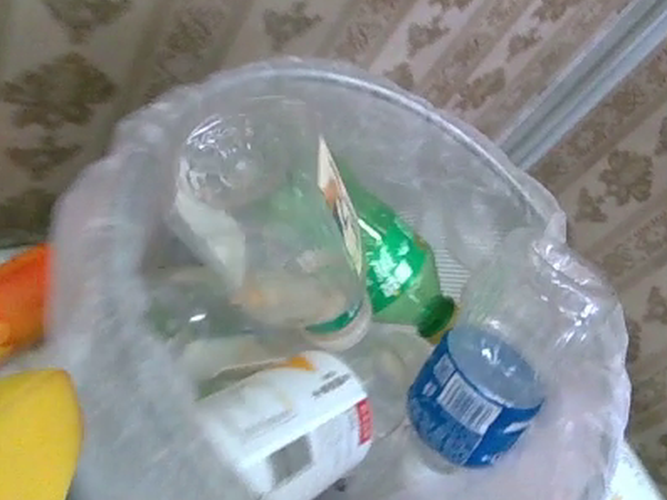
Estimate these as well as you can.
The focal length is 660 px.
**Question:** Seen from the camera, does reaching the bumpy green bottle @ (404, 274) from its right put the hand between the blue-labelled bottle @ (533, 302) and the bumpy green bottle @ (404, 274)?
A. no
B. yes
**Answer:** B. yes

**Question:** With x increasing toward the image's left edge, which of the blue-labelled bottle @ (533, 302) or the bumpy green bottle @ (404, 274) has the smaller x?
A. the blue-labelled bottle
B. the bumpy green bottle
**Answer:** A. the blue-labelled bottle

